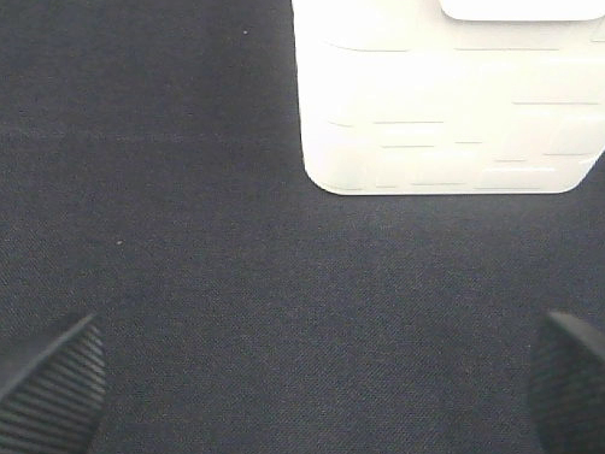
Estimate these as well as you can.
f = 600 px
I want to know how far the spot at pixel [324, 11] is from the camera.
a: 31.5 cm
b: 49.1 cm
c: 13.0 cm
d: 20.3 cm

a

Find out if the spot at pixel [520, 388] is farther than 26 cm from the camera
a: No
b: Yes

b

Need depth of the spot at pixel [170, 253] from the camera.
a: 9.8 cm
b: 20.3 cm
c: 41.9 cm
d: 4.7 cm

c

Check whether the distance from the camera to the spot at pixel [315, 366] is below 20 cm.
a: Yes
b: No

b

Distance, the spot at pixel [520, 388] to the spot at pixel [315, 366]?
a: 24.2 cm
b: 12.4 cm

b

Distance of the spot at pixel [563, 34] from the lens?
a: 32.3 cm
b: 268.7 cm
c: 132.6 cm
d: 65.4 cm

a

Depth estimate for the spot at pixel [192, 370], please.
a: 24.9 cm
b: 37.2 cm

b

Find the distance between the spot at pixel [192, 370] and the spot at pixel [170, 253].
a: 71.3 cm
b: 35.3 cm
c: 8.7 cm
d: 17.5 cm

c

